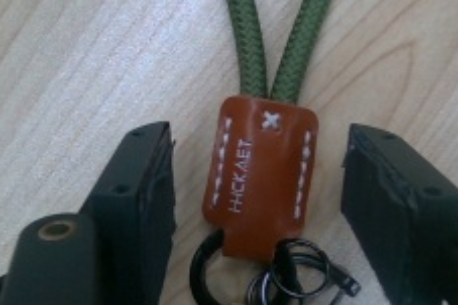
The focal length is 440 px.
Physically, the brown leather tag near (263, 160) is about four centimetres in length.
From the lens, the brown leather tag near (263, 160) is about eleven centimetres away.
